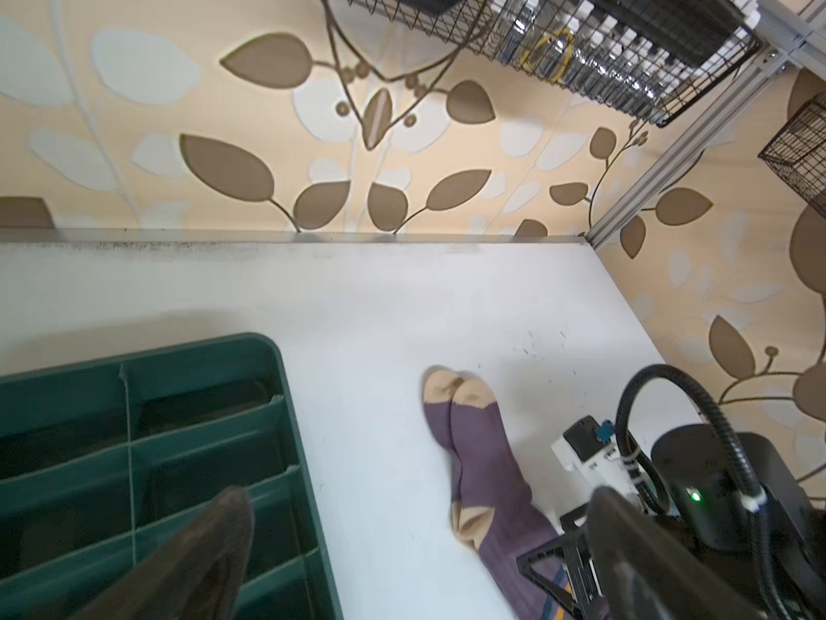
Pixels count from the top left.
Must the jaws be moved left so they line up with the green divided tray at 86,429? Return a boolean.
true
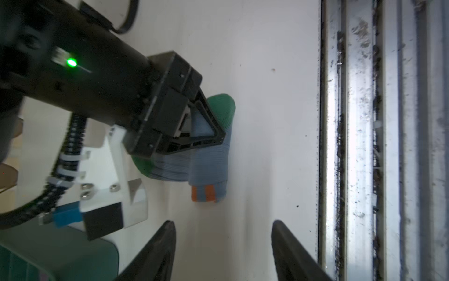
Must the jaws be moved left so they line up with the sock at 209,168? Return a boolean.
true
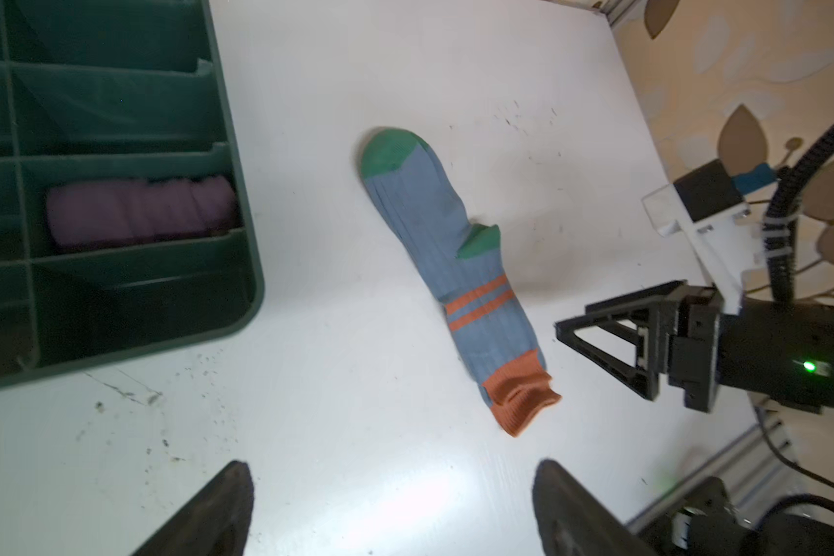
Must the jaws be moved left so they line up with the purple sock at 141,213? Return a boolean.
true
